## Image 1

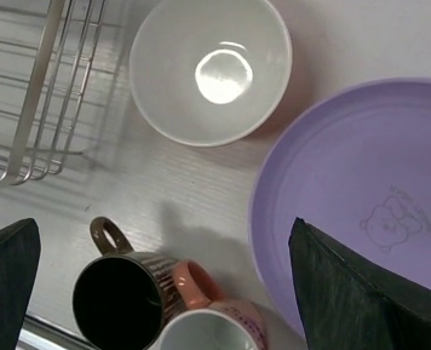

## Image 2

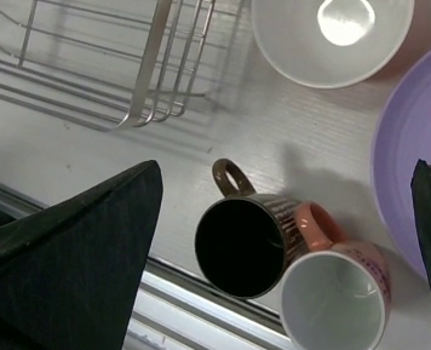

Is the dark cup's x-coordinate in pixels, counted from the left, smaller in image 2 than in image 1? no
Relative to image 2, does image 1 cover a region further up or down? up
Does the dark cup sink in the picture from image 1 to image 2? no
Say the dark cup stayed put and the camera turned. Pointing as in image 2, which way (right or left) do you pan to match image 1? right
